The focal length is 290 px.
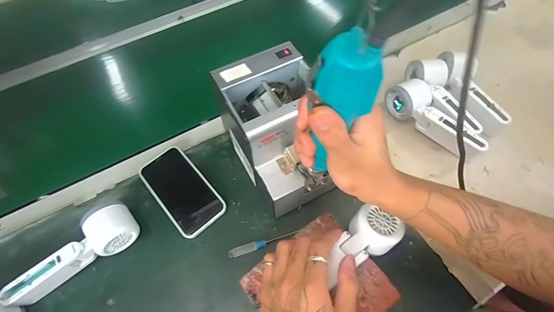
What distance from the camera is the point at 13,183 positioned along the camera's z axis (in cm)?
59.4

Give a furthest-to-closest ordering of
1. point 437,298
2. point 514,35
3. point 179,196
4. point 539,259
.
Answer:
point 514,35, point 179,196, point 437,298, point 539,259

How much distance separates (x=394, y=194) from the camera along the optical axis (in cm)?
28.5

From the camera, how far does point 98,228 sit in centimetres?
38.1

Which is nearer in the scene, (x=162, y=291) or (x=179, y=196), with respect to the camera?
(x=162, y=291)

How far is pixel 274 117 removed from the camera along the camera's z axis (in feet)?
1.23

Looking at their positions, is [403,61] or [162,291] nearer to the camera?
[162,291]

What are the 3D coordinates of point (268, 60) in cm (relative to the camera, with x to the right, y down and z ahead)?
(-1.1, -12.8, 38.6)

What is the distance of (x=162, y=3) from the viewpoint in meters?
0.77

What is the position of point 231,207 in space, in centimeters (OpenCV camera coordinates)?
(-6.9, 7.8, 43.9)

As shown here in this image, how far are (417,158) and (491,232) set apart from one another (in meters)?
0.22

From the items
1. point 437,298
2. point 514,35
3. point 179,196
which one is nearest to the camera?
point 437,298

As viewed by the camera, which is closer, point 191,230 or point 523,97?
point 191,230

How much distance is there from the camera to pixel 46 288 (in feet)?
1.20

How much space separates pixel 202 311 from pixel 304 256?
0.535ft

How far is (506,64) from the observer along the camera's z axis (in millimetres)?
554

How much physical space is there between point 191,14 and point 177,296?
2.005 feet

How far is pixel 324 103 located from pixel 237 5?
1.940 ft

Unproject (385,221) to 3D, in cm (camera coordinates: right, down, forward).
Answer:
(13.3, 8.0, 35.3)

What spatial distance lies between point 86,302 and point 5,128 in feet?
1.55

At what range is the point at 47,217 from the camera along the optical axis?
0.43 m

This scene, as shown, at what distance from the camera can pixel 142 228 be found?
42.4 cm

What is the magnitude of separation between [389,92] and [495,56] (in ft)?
0.83
